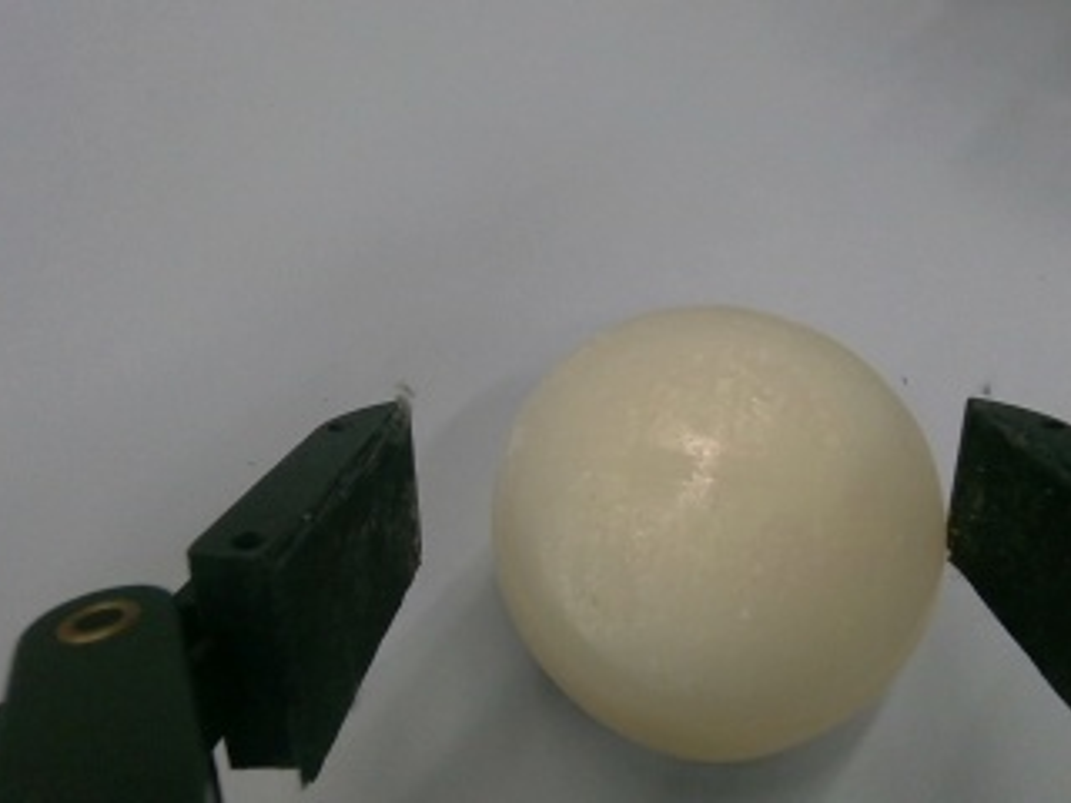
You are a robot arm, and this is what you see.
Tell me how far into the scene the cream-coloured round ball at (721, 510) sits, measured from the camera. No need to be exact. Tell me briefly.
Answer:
The depth is 10 cm.
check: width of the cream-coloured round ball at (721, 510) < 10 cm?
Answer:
Yes
